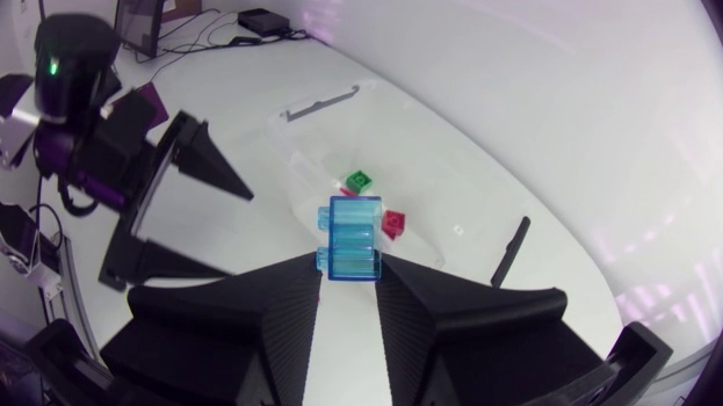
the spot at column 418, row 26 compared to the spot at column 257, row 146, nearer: The spot at column 257, row 146.
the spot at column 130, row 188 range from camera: 5in.
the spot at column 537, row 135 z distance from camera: 19in.
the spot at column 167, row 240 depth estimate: 13in.
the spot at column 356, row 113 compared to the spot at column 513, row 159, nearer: The spot at column 356, row 113.
